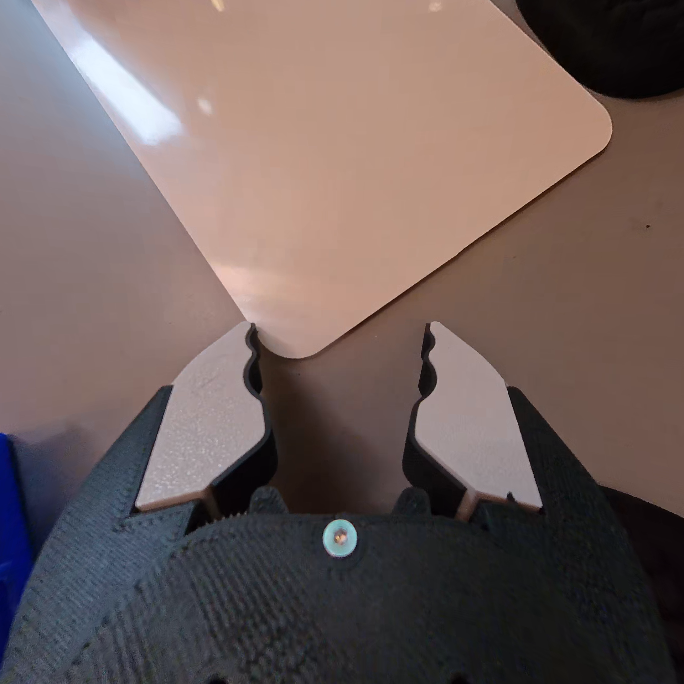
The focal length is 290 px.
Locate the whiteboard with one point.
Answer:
[333,148]

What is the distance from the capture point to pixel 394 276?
0.149m

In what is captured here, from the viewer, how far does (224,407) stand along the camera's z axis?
80mm

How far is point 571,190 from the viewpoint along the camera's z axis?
0.156 meters

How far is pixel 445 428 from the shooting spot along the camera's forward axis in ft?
0.246

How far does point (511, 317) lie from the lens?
14.5 centimetres

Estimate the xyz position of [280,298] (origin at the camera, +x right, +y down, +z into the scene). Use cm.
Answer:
(-3.2, -2.2, 14.8)

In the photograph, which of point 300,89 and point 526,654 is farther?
point 300,89

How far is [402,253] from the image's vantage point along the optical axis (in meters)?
0.151

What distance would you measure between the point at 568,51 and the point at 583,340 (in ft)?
0.543

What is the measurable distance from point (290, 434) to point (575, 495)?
0.107 m

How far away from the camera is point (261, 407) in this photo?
8.0cm

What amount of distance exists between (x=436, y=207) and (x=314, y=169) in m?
0.070

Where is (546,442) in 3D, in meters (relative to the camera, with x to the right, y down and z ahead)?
(0.051, 0.025, 0.071)

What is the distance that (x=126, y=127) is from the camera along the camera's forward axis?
0.167m

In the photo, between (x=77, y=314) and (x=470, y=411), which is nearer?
(x=470, y=411)

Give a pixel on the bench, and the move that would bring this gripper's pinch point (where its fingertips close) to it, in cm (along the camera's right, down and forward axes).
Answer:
(518, 333), offset (8.9, 0.4, -0.1)

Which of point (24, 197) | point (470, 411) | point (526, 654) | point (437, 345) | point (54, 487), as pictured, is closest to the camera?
point (526, 654)

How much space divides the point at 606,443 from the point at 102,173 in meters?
0.297
